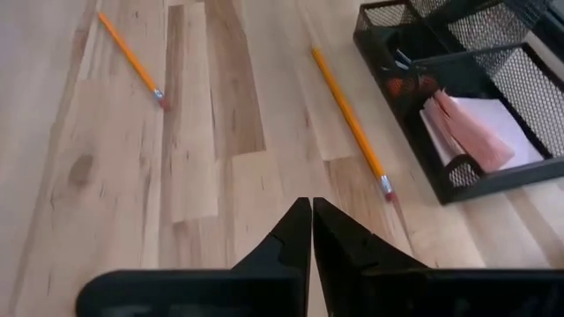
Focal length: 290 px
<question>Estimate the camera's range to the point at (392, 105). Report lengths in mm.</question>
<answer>Around 259mm.</answer>
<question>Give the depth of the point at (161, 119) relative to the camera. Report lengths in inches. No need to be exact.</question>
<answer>About 10in.</answer>
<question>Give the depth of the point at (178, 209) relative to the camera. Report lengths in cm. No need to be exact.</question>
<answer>Roughly 21cm from the viewpoint.</answer>
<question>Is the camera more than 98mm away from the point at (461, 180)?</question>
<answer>yes</answer>
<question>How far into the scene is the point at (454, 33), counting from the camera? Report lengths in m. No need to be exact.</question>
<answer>Roughly 0.25m.</answer>
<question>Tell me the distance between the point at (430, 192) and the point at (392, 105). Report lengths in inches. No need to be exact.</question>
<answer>approx 3in</answer>
